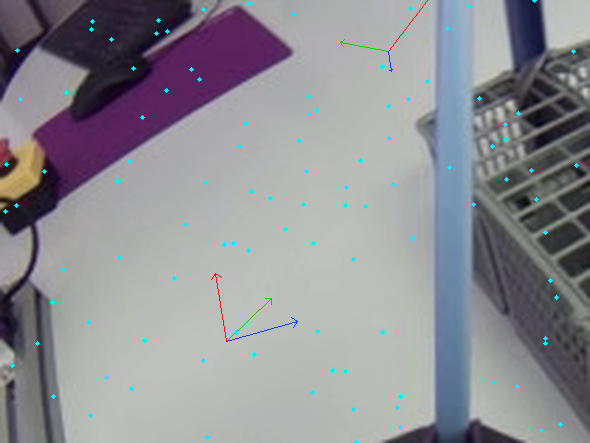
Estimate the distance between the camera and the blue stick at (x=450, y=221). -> The blue stick at (x=450, y=221) sits about 3.9 in away.
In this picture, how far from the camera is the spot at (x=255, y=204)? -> About 21.0 in.
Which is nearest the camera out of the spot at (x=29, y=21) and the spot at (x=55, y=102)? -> The spot at (x=55, y=102), I think.
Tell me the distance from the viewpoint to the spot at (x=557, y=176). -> 10.2 in.
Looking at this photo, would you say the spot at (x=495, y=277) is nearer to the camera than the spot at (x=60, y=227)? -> yep
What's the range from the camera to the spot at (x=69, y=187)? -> Maybe 27.6 in.
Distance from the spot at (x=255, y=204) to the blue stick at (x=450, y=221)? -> About 17.3 in.
